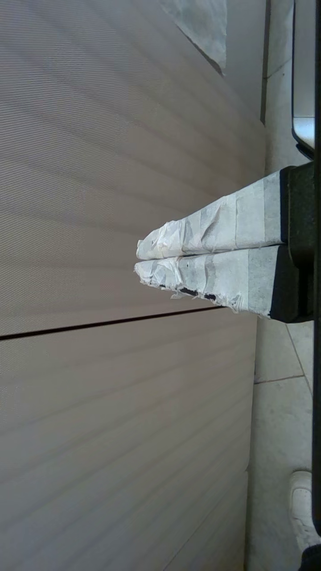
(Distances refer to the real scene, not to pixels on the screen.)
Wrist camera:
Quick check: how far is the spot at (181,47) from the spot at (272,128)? approx 0.382m
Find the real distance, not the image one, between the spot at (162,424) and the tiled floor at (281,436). Just about 0.431m.
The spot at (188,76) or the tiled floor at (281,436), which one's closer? I'd say the spot at (188,76).
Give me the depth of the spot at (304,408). Estimated at 0.657m.
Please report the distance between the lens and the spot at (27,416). The depth is 0.250m.
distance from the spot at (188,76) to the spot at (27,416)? Around 0.468m, point to point.
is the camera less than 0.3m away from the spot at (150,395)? No.
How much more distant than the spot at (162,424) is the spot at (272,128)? It's 0.285m farther away.
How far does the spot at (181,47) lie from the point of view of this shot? I'd estimate 0.395m.
